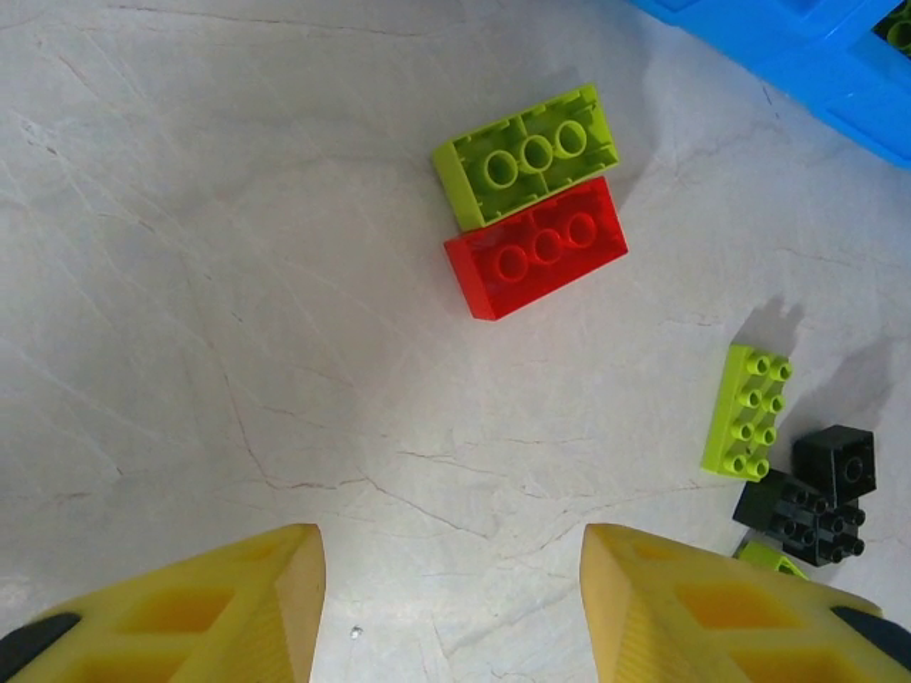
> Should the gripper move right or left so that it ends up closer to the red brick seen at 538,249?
Right
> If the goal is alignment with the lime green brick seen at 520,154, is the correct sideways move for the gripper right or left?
Right
